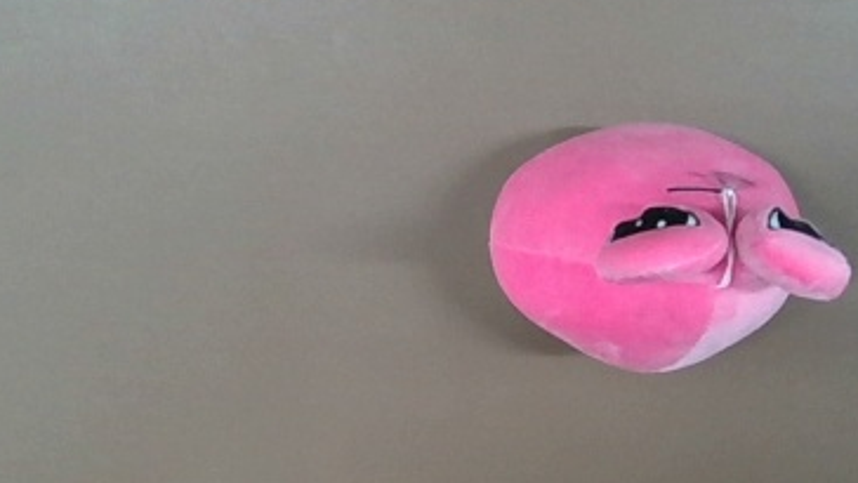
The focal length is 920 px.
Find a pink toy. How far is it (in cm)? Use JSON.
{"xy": [649, 243], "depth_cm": 43.6}
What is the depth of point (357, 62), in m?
0.589
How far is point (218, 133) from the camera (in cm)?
60.1
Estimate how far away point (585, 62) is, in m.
0.588
